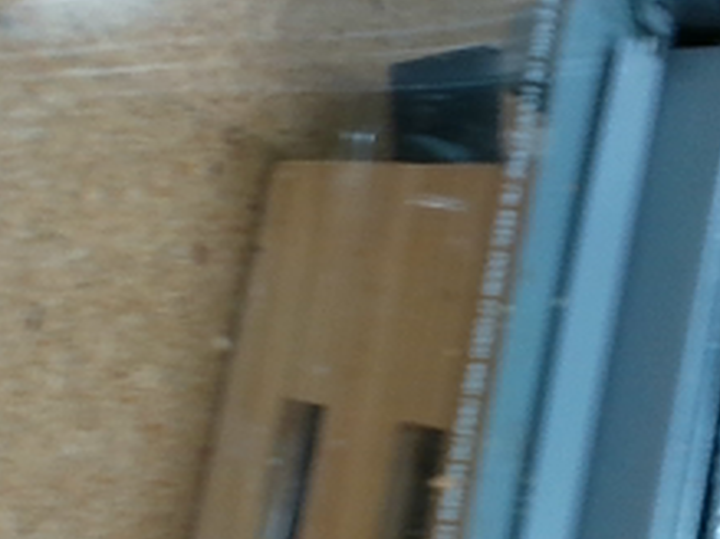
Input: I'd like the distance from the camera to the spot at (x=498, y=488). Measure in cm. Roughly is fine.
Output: 14 centimeters
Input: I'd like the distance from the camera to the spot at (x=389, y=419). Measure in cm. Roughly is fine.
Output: 16 centimeters
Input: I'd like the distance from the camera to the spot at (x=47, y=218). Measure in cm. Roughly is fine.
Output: 15 centimeters
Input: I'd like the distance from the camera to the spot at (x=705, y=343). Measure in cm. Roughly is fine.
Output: 15 centimeters
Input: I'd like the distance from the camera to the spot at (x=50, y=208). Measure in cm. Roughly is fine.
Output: 15 centimeters
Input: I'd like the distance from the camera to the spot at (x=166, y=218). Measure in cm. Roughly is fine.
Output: 17 centimeters
